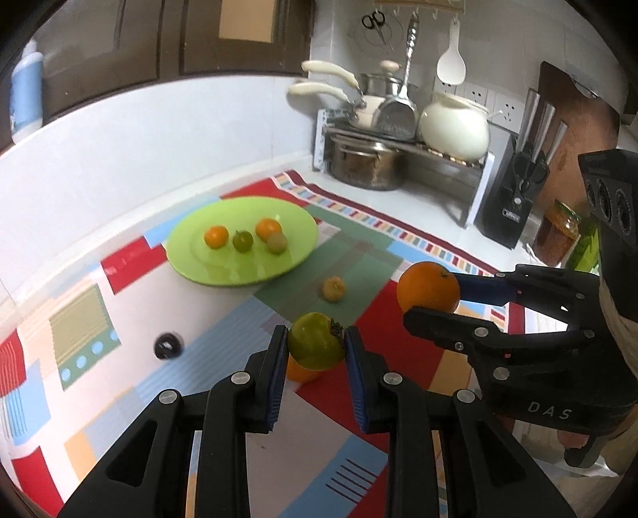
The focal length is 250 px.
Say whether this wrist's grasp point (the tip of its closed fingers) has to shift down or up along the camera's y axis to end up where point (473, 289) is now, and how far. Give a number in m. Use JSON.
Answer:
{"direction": "up", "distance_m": 0.022}

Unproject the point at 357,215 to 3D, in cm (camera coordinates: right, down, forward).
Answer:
(7.4, -9.8, 42.9)

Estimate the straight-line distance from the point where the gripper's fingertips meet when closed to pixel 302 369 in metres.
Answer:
0.063

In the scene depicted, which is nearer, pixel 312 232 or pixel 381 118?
pixel 312 232

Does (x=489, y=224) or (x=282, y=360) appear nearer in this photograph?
(x=282, y=360)

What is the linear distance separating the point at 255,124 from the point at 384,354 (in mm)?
456

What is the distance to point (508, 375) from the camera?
0.068 metres

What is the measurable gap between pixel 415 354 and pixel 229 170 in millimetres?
434

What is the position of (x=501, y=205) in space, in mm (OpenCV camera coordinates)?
(379, -132, 383)

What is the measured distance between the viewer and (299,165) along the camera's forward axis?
1.817 feet

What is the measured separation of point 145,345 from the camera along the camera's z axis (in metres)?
0.202

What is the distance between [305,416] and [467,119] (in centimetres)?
51.2

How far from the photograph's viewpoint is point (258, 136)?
43.6 cm

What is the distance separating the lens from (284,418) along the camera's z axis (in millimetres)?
171

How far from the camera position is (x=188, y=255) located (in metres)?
0.296

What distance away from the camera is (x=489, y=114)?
404mm

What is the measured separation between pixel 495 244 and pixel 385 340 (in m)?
0.373

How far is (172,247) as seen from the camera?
29.6cm

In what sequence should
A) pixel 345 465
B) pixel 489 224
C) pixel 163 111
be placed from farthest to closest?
pixel 489 224
pixel 163 111
pixel 345 465

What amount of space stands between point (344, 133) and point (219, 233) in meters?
0.365

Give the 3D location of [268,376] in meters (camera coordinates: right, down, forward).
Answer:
(-0.016, 0.036, 0.078)

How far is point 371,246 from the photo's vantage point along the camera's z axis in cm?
35.9

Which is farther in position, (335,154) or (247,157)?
(335,154)

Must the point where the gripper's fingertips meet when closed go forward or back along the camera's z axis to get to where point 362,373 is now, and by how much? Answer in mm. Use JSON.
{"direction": "back", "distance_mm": 51}

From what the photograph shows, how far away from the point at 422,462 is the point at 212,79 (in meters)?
0.479

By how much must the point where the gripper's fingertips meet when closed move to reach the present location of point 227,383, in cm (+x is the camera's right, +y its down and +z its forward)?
(-2.9, 0.3, -5.9)

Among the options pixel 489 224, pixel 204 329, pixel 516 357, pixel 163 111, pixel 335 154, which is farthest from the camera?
pixel 335 154
